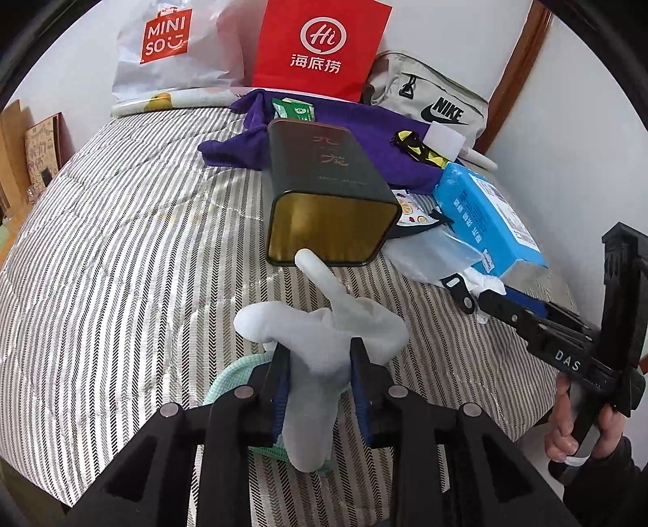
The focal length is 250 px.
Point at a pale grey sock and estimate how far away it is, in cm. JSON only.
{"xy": [324, 337], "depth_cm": 11.7}
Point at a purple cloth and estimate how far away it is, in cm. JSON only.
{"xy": [364, 134], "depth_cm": 35.4}
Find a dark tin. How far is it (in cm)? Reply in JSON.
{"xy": [330, 191], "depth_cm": 12.7}
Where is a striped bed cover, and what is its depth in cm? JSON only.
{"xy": [121, 243], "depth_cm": 14.4}
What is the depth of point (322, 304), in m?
0.161
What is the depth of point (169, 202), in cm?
17.8
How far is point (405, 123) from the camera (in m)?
0.378
